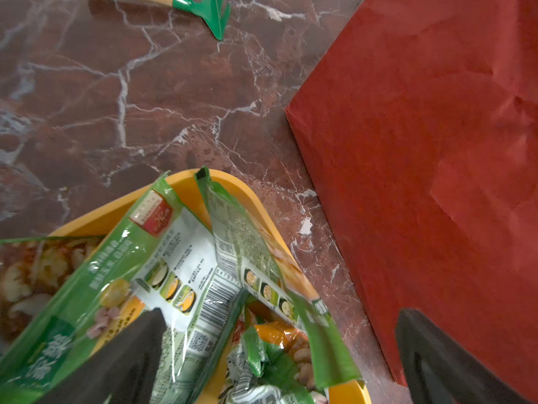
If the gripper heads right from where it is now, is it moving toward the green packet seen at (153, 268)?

No.

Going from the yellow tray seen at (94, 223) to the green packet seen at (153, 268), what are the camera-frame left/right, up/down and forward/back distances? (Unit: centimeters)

3.5 centimeters to the right; 2.8 centimeters down; 0.6 centimeters forward.

